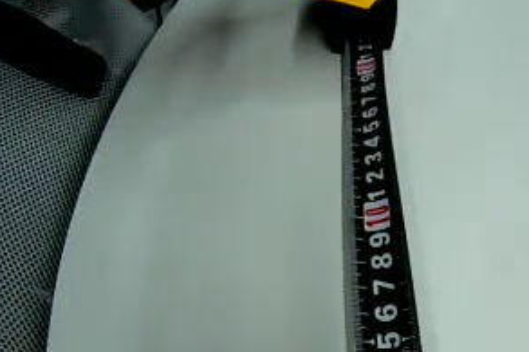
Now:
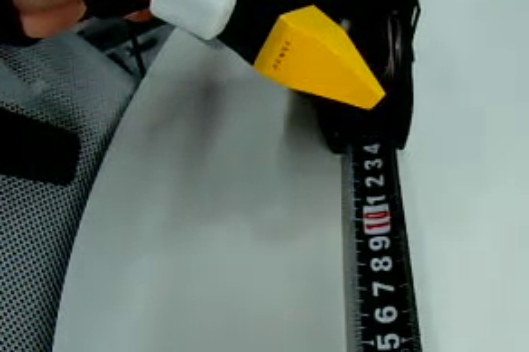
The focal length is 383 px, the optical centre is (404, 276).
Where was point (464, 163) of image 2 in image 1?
[440, 64]
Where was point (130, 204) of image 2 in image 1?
[154, 105]
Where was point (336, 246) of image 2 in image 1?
[334, 115]
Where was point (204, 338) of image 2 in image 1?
[217, 185]
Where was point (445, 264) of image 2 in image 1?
[422, 125]
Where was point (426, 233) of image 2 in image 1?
[408, 106]
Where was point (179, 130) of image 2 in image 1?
[200, 53]
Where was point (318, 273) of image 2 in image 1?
[319, 132]
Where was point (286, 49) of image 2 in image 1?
out of view
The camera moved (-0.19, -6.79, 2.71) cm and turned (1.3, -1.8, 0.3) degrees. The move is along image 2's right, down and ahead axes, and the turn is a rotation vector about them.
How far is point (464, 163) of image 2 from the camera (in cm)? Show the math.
In image 1: (440, 64)
Lens distortion: too large to triangulate
Depth ~ 18.0 cm
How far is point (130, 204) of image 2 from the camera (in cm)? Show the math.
In image 1: (154, 105)
Lens distortion: too large to triangulate
Depth ~ 18.1 cm
